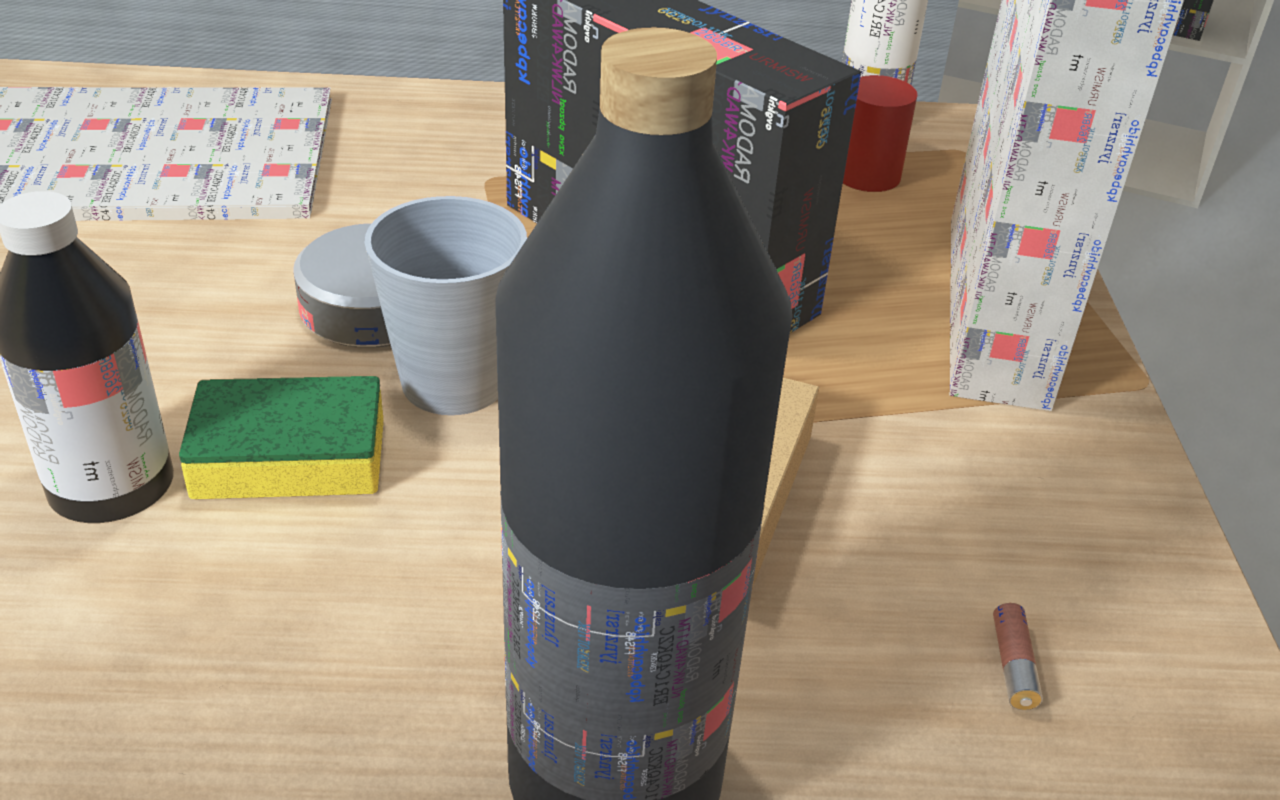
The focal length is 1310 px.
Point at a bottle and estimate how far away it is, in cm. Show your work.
Position in the image: (635, 444)
Edges: (498, 414), (777, 414)
Span in pixels = 777 - 498 = 279 px
True span ≈ 8.3 cm
Depth = focal length * true span / span in pixels = 1310 * 8.3 / 279 = 39.0 cm
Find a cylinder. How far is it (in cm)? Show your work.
Position in the image: (879, 133)
Edges: (871, 191), (890, 77)
Span in pixels = sqrt((890 - 871)^2 + (191 - 77)^2) = 116 px
True span ≈ 7.8 cm
Depth = focal length * true span / span in pixels = 1310 * 7.8 / 116 = 88.1 cm
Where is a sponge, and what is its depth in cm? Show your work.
Position in the image: (283, 437)
Edges: (183, 439), (382, 434)
Span in pixels = sqrt((382 - 183)^2 + (439 - 434)^2) = 199 px
True span ≈ 9.5 cm
Depth = focal length * true span / span in pixels = 1310 * 9.5 / 199 = 62.5 cm
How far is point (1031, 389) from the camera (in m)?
0.721
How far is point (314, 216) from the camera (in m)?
0.849
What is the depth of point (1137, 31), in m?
0.590
